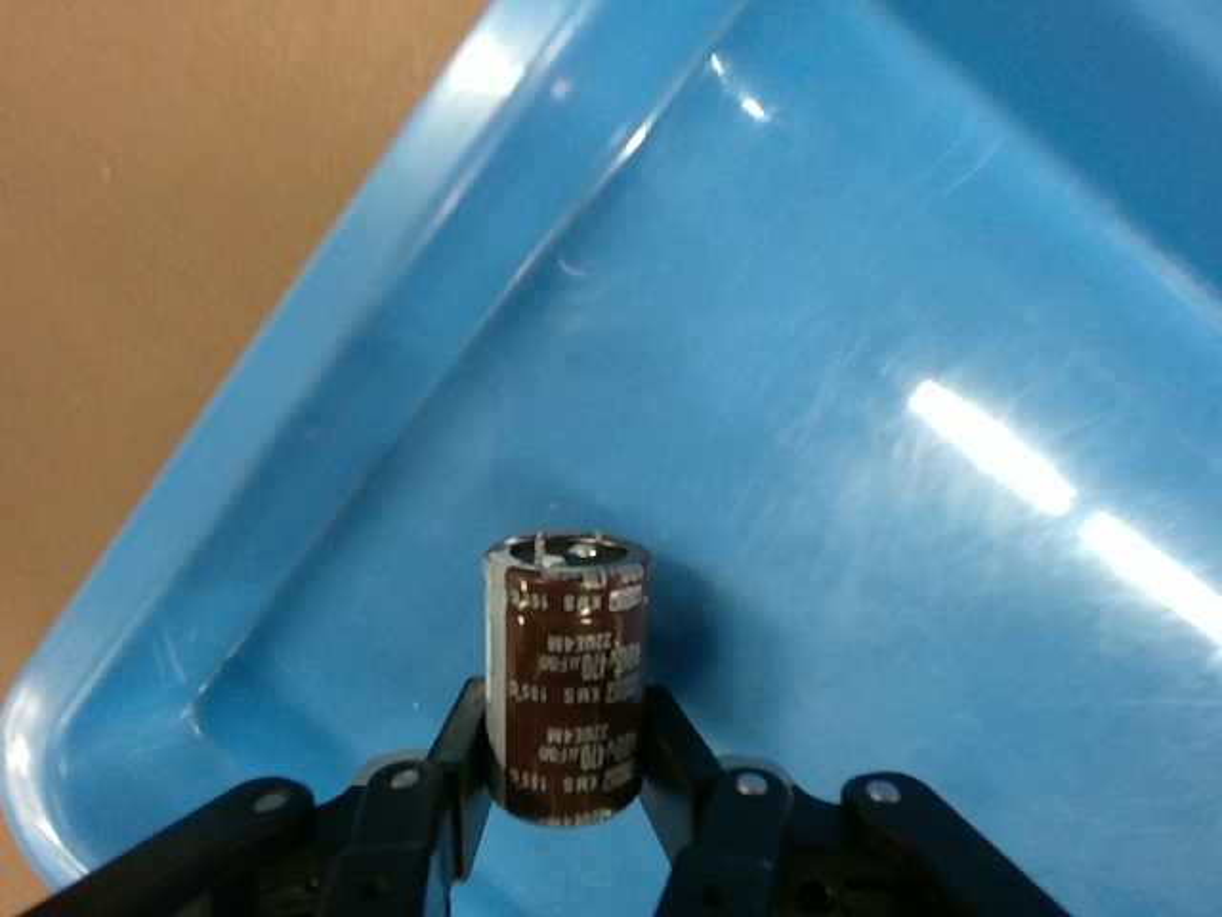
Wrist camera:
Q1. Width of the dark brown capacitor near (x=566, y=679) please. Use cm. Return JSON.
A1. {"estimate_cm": 2.8}

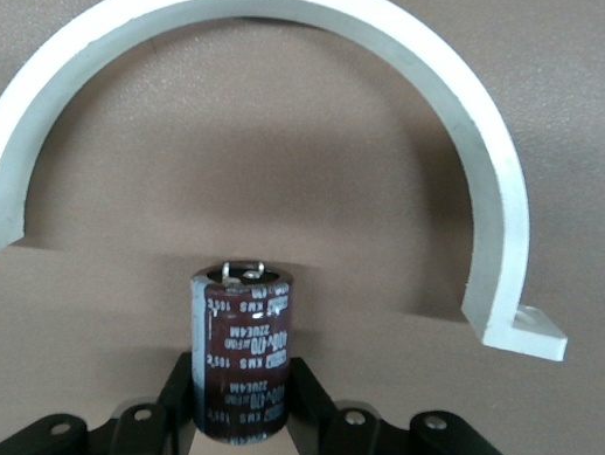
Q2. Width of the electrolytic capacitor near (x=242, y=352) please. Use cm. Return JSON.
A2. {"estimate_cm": 2.7}

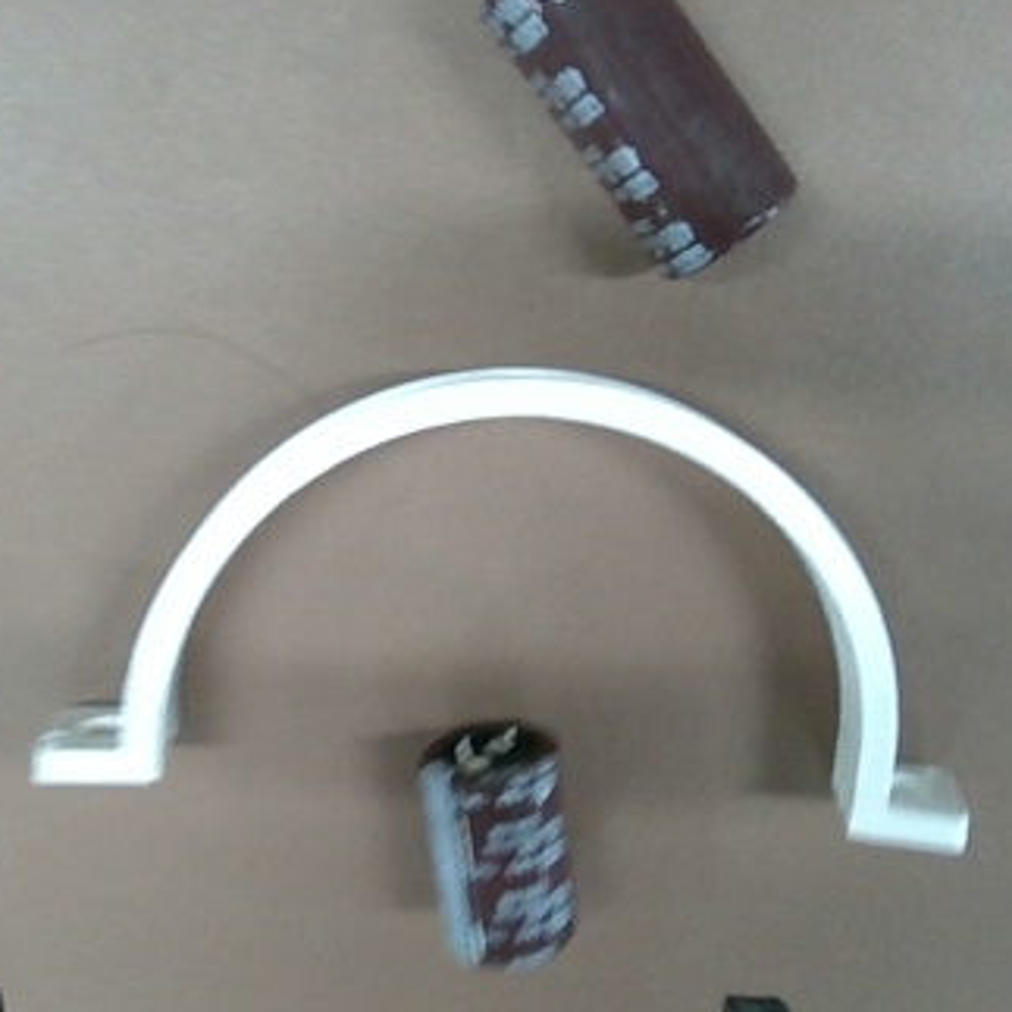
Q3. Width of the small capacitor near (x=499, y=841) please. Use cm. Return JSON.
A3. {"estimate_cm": 3.0}

